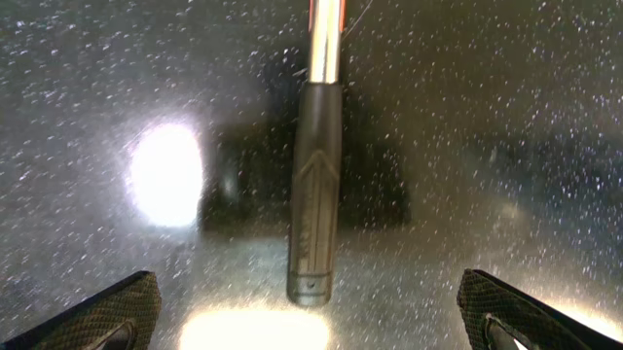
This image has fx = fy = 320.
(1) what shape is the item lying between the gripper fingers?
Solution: long, straight and narrow
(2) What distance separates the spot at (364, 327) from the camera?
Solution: Approx. 136 millimeters.
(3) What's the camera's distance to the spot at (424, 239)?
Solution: Approx. 126 millimeters.
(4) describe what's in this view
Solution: A tool with a dark grip and a shiny metal shaft lies on a glossy, speckled dark surface with bright light reflections, and dark gripper fingers show at the bottom corners.
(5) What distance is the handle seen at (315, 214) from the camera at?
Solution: Approx. 109 millimeters.
